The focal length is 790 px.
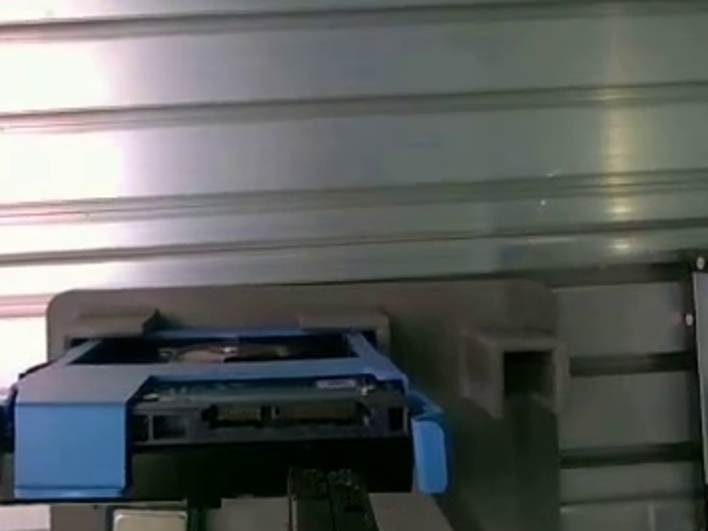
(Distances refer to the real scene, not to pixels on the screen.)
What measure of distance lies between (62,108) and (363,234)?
14.2 centimetres

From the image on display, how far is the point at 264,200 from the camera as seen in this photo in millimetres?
340

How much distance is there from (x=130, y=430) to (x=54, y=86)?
197 mm

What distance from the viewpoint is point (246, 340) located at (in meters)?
0.309

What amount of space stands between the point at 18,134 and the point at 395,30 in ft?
0.560

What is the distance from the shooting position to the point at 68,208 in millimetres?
331

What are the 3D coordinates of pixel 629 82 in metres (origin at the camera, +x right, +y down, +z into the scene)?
(0.122, -0.081, 0.355)

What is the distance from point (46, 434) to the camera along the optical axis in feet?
0.595

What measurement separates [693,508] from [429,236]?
166mm

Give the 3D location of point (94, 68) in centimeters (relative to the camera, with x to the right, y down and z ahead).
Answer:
(-11.2, -8.5, 32.8)

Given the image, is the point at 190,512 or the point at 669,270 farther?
the point at 669,270

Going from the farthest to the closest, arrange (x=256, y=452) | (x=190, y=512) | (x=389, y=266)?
(x=389, y=266), (x=190, y=512), (x=256, y=452)

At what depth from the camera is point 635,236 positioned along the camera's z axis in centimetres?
36.0

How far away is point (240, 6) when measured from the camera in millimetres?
333

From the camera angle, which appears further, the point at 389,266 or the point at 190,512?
the point at 389,266

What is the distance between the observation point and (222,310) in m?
0.334

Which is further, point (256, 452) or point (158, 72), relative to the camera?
point (158, 72)

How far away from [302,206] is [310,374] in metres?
0.128

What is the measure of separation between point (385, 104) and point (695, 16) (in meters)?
0.145

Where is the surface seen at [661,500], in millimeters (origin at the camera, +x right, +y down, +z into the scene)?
(134, 102, 368)

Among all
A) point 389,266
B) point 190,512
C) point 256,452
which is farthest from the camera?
point 389,266

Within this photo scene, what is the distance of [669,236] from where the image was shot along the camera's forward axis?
0.362 metres

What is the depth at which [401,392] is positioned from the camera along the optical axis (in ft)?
0.691
